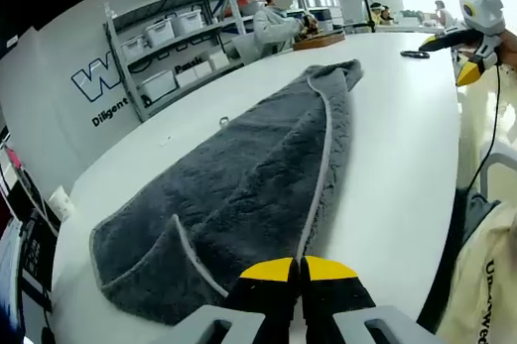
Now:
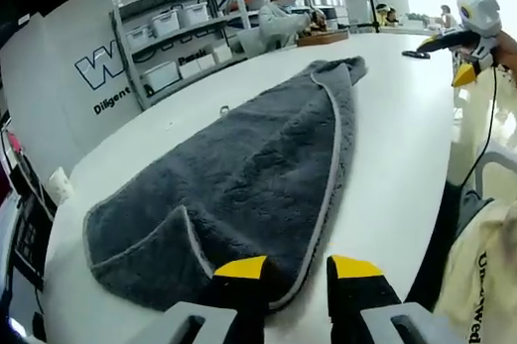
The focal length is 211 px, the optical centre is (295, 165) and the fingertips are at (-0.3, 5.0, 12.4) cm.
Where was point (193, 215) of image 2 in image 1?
[196, 230]
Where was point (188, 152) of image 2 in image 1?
[190, 166]
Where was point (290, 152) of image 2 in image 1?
[293, 161]
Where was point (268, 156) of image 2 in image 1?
[271, 166]
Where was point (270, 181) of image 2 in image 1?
[275, 192]
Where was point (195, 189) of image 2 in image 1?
[202, 205]
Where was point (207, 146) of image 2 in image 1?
[211, 159]
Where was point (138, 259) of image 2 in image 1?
[145, 274]
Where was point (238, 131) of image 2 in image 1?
[240, 142]
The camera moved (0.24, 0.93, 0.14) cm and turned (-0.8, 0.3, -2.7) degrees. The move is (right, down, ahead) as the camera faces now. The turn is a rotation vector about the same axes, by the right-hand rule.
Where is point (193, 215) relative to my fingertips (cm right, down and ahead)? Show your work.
Match in image 1: (196, 230)
Lens distortion: too large to triangulate
Depth by eye ≈ 18.1 cm
Right of the camera ≈ -9.8 cm
Down from the camera ≈ 4.8 cm
Offset = (right, down, depth) - fingertips = (-9.8, 4.8, 18.1) - (-0.3, 5.0, 12.4) = (-9.5, -0.2, 5.7) cm
Between the fingers? no
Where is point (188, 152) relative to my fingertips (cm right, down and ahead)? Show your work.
Match in image 1: (190, 166)
Lens distortion: too large to triangulate
Depth by eye ≈ 30.1 cm
Right of the camera ≈ -17.0 cm
Down from the camera ≈ -2.1 cm
Offset = (right, down, depth) - fingertips = (-17.0, -2.1, 30.1) - (-0.3, 5.0, 12.4) = (-16.7, -7.1, 17.7) cm
Between the fingers? no
